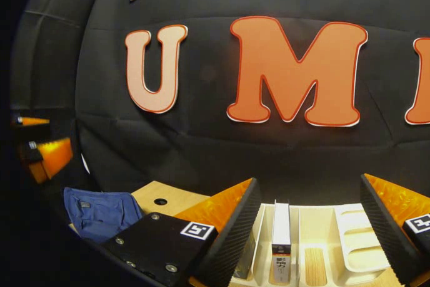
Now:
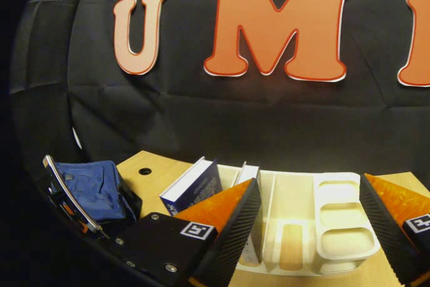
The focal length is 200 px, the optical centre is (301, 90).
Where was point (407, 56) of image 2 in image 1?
[413, 98]
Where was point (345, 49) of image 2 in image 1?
[358, 96]
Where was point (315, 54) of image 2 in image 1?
[332, 102]
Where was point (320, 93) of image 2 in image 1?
[336, 136]
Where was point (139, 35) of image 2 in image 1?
[156, 73]
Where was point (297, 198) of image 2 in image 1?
[320, 226]
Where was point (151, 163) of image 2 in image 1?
[166, 193]
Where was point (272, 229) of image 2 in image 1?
[295, 252]
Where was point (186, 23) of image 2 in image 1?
[206, 67]
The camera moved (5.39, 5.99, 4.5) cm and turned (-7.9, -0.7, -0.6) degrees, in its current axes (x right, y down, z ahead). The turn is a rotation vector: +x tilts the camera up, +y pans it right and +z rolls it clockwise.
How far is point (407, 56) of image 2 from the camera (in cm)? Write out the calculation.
In image 1: (413, 98)
Lens distortion: too large to triangulate
Estimated depth ≈ 46.2 cm
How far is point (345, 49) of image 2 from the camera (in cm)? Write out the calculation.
In image 1: (358, 96)
Lens distortion: too large to triangulate
Estimated depth ≈ 45.4 cm
